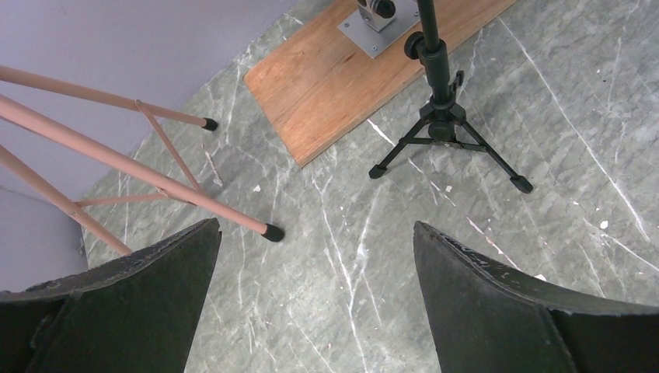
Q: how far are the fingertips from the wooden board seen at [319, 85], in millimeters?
382mm.
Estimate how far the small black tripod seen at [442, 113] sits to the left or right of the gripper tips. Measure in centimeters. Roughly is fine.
Right 11cm.
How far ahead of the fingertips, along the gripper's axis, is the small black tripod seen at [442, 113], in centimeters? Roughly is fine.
17cm.
